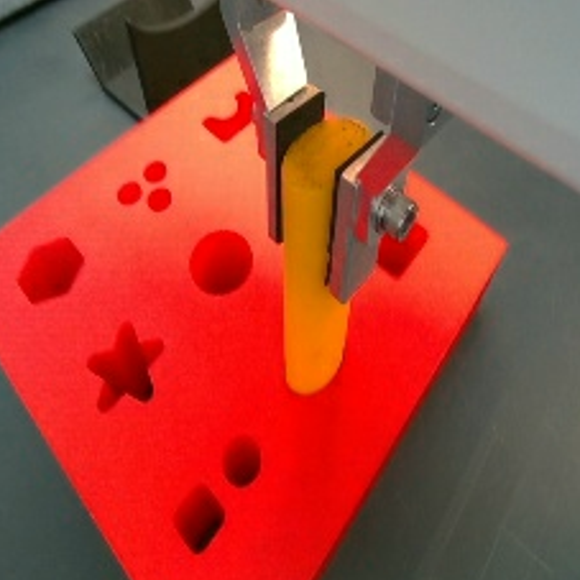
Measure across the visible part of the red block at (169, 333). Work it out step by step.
True span ≈ 23.5 cm
Edge pixels: (2, 230), (383, 464)
Apparent span = √((383 − 2)² + (464 − 230)²) = 447 px
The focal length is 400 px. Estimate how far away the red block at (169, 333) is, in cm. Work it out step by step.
Depth = focal length × true span / apparent span = 400 × 23.5 / 447 = 21.0 cm
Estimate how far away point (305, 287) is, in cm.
14.9
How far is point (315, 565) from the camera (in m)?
0.16
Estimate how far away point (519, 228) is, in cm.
30.5
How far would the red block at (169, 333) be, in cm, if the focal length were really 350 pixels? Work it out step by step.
Depth = focal length × true span / apparent span = 350 × 23.5 / 447 = 18.4 cm
